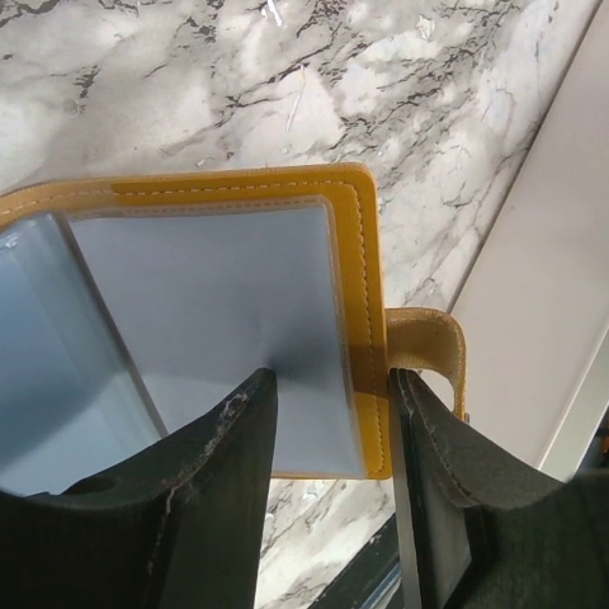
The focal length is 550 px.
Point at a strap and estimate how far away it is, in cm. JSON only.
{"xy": [425, 339], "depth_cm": 14.5}
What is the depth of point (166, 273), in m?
0.135
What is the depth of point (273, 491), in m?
0.240
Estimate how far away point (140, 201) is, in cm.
12.5
